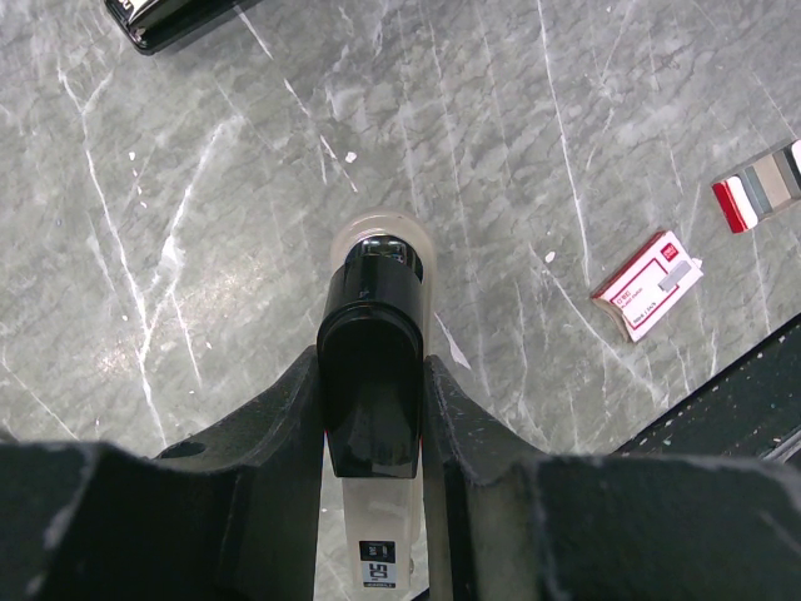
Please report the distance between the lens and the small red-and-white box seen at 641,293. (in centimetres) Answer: Roughly 31.5cm from the viewpoint.
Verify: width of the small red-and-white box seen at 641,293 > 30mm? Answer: yes
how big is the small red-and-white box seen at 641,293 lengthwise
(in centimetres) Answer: Probably 6.6cm.
